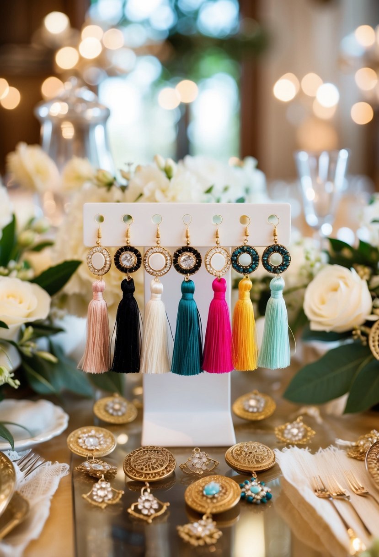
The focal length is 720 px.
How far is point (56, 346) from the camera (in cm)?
51.7
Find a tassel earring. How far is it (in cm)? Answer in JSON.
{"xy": [188, 312], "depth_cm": 42.3}
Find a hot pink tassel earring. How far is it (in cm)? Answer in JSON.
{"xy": [218, 313], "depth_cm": 42.3}
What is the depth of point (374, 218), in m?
0.51
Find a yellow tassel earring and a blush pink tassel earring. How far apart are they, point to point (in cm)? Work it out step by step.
Yellow tassel earring: at (244, 306), depth ~ 42.6 cm
Blush pink tassel earring: at (98, 313), depth ~ 42.8 cm
Offset in the image plane ~ 8.7 cm
Depth offset = 42.8 - 42.6 = 0.2 cm
Total distance = sqrt(offset in the image plane**2 + depth offset**2) = sqrt(8.7**2 + 0.2**2) = 8.7 cm
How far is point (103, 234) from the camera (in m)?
0.42
